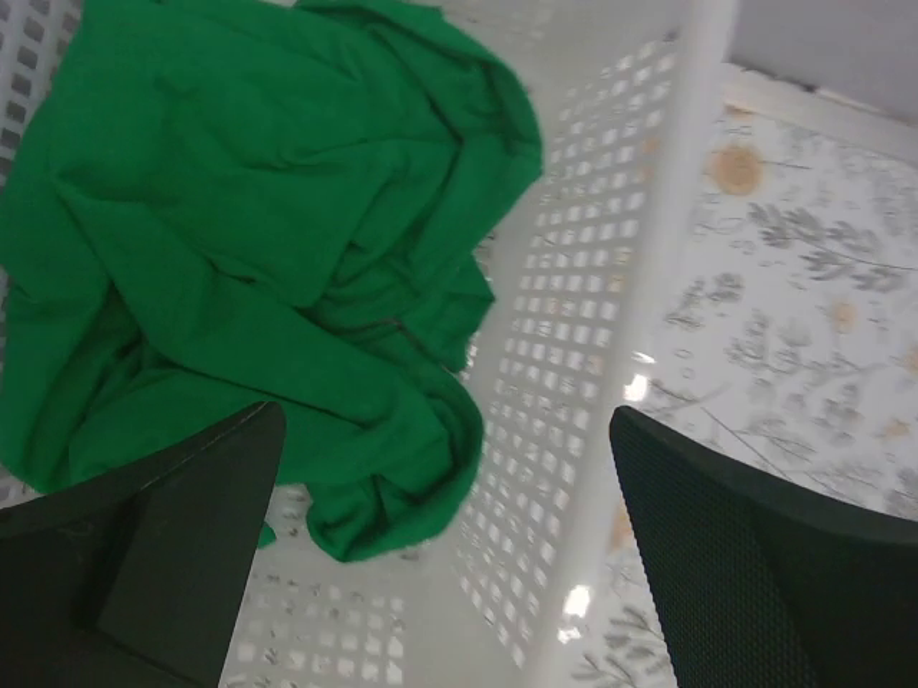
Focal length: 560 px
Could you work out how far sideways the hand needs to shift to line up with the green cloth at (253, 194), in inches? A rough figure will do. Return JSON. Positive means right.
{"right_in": -3}
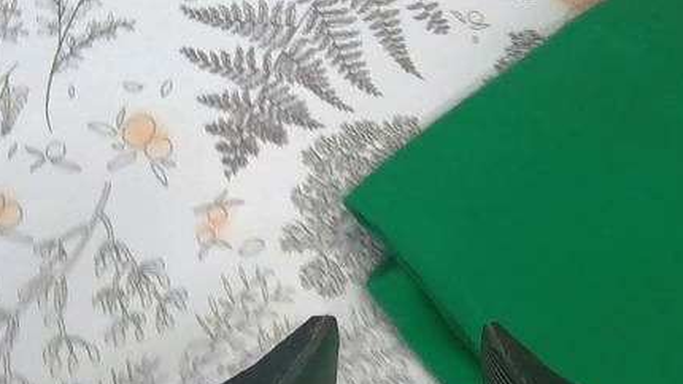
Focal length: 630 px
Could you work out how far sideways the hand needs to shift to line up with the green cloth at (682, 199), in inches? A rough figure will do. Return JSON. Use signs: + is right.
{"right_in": 4}
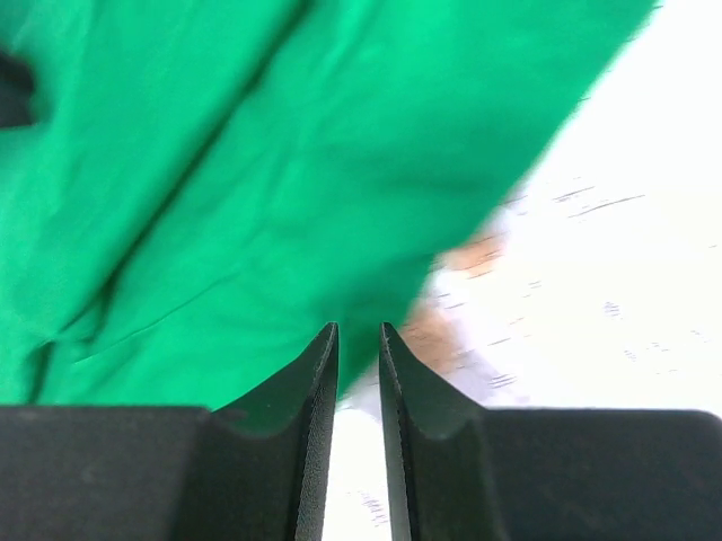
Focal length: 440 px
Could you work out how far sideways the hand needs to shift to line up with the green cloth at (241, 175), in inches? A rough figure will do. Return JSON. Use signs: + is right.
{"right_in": -2}
